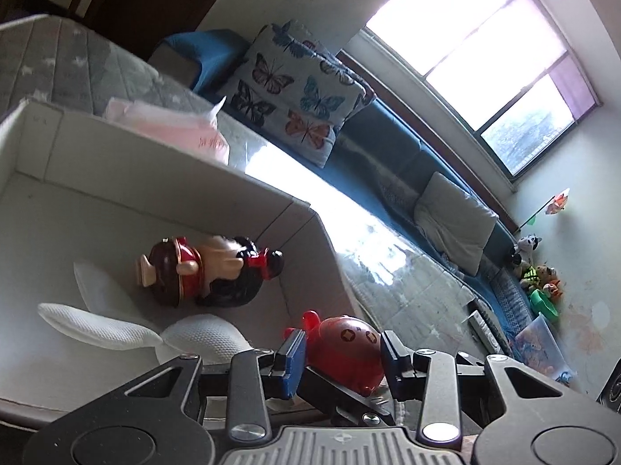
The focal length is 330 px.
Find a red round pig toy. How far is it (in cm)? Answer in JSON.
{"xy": [349, 352], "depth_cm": 15.0}
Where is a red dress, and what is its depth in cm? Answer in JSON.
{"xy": [189, 282], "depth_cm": 19.2}
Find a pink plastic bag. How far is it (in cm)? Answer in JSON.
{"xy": [165, 124], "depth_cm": 22.5}
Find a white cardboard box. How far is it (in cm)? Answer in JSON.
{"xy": [271, 192], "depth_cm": 27.7}
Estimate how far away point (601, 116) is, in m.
2.207
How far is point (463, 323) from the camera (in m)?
0.595
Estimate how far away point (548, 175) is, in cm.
257.6
